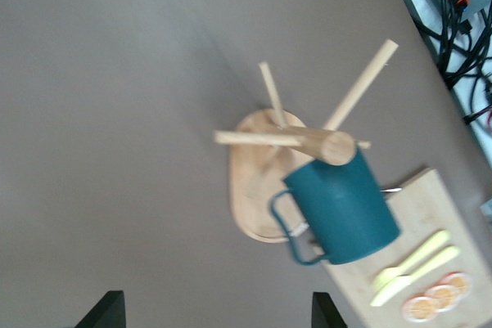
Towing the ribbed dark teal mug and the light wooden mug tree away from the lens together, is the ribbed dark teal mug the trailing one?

Yes

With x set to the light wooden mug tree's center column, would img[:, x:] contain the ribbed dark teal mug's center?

Yes

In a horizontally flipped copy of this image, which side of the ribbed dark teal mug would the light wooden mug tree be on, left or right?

Right

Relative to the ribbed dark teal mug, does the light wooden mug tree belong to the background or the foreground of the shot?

The background

